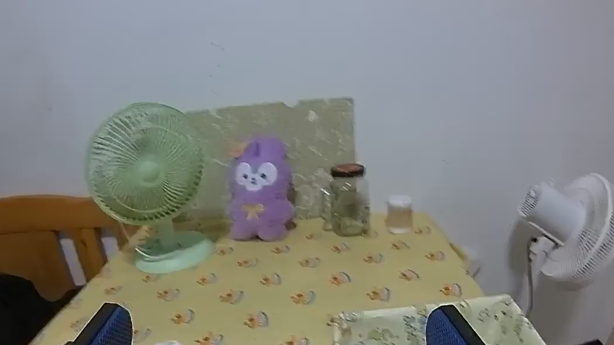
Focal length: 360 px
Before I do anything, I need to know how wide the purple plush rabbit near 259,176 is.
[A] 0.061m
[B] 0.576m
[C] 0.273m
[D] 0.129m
[D] 0.129m
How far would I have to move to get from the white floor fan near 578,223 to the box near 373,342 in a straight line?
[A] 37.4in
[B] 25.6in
[B] 25.6in
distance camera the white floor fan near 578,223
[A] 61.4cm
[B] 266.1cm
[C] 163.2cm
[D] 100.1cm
[A] 61.4cm
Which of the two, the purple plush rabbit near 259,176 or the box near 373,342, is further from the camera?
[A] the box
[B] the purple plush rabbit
[B] the purple plush rabbit
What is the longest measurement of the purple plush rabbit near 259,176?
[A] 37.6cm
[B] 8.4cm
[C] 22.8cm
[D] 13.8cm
[C] 22.8cm
